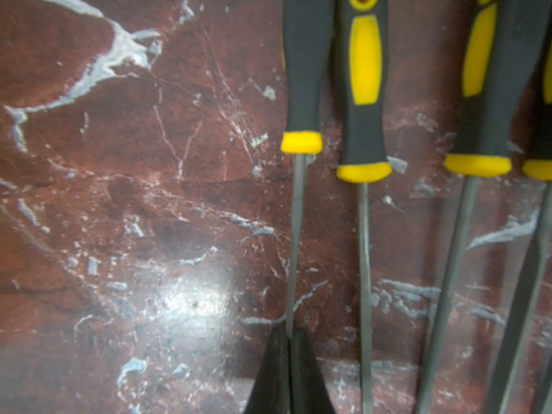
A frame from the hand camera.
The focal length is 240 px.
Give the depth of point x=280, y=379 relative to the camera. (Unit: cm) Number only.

7.5

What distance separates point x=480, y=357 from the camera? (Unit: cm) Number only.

9.5

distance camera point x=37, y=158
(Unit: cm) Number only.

9.6

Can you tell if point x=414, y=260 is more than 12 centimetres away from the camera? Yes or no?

No

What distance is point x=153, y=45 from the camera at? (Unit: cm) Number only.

8.7

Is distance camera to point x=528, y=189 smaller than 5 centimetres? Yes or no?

No

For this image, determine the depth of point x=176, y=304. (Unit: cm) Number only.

10.0

